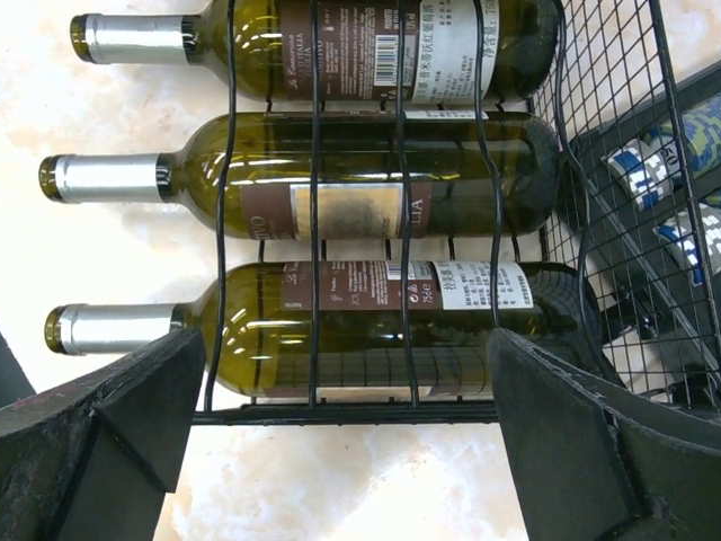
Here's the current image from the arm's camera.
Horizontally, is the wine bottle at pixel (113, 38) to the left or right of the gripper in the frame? Left
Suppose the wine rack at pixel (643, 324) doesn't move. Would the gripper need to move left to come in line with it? Nope
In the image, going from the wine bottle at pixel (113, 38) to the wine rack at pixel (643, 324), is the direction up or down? Down
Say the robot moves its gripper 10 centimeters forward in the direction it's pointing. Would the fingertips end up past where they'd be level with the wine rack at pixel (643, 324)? Yep
